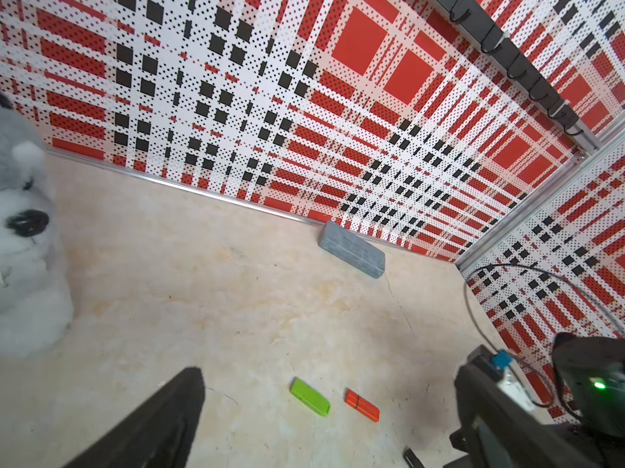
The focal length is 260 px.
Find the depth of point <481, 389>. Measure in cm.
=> 7.7 centimetres.
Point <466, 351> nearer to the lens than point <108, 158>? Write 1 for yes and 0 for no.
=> 0
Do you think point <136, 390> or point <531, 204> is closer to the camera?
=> Point <136, 390>.
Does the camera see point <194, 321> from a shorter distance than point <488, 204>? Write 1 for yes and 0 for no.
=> 1
